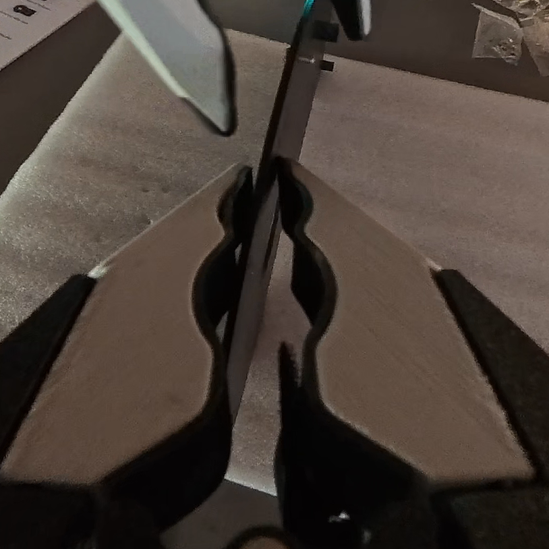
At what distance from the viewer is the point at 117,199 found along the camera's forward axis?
0.963 feet

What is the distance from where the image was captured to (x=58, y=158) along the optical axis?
11.99 inches

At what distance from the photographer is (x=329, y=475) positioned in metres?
0.076

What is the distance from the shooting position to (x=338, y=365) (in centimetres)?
7.9

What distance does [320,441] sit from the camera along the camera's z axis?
0.241 ft

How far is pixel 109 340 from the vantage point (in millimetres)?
83

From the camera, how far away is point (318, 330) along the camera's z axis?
93 millimetres
